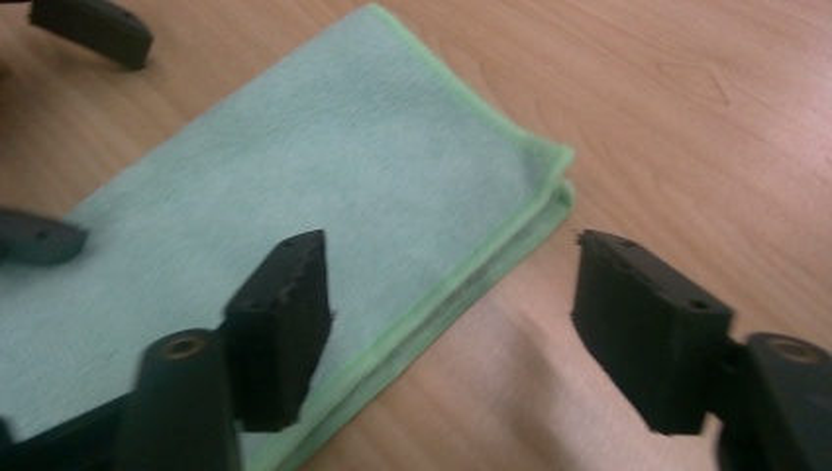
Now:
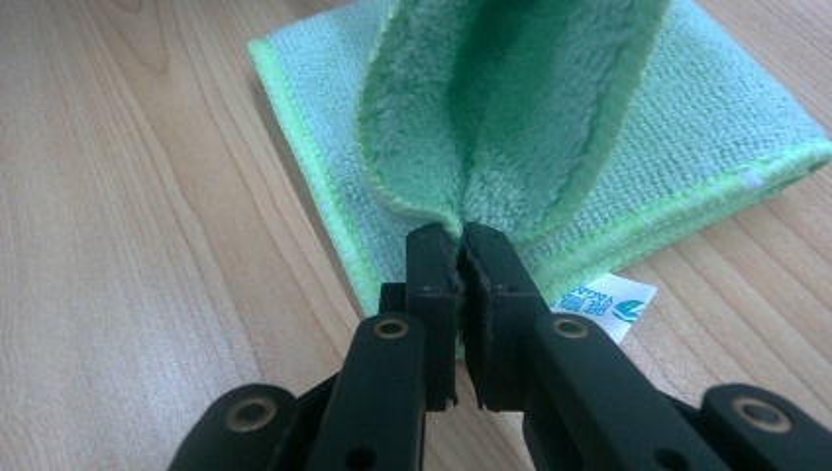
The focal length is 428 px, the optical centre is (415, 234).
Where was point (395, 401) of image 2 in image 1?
on the gripper
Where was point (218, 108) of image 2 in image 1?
out of view
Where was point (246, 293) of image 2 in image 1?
out of view
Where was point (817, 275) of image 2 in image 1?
[452, 398]
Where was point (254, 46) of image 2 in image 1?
out of view
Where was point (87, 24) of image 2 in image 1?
out of view
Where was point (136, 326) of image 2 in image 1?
out of view
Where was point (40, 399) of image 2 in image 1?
out of view
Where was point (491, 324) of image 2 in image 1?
on the gripper
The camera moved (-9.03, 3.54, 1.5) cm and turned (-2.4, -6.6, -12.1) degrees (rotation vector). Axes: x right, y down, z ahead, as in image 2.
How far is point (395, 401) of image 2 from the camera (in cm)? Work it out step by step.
Match in image 1: it moves with the camera, so can't triangulate
Depth by eye: about 5.4 cm
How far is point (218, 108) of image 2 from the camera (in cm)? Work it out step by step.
Match in image 1: out of view, so can't triangulate
Depth by eye: about 14.9 cm
